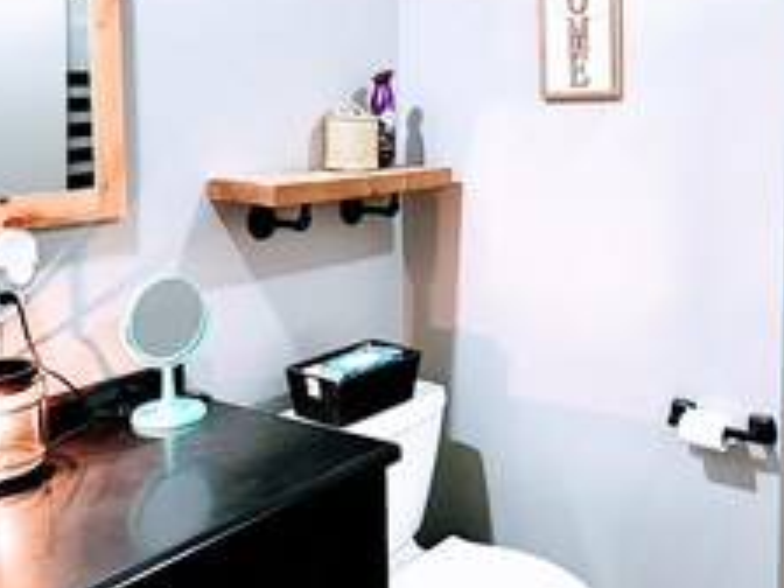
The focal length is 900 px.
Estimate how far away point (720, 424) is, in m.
1.93
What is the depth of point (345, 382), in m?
1.95
